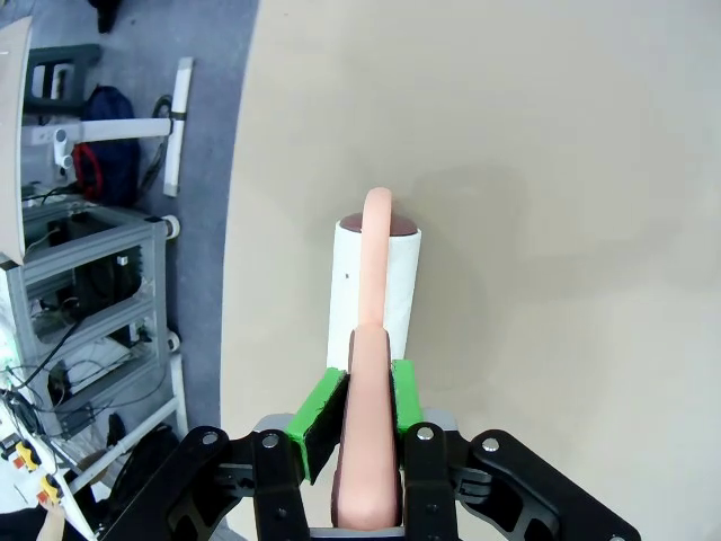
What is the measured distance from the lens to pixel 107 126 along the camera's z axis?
3.180ft

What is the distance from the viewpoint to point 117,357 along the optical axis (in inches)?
55.51

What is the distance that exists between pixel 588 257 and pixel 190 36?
1.435m

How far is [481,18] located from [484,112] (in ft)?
0.176

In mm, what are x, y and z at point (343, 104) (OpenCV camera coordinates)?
(-9, -99, 222)

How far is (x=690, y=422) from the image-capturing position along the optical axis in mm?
198

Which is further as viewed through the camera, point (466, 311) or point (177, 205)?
point (177, 205)

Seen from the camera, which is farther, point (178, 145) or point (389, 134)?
point (178, 145)

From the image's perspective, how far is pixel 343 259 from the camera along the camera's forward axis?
0.193m

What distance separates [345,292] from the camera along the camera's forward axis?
0.198 metres

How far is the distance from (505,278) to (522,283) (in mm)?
10

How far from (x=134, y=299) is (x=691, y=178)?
1.483 meters

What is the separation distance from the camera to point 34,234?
4.020 feet

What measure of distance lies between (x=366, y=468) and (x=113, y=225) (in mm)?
1514

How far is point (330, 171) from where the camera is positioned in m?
0.236

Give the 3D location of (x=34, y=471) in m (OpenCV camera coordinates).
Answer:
(-1.082, 0.649, 0.935)

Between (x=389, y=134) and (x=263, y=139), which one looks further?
(x=263, y=139)

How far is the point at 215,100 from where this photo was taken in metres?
1.192

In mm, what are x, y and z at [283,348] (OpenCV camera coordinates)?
(-54, 51, 285)

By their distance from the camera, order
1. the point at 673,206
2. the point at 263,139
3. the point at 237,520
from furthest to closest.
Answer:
the point at 237,520, the point at 263,139, the point at 673,206

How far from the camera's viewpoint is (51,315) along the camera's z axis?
1.400 meters

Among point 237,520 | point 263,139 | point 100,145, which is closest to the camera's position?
point 263,139

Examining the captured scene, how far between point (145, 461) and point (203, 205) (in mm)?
1101
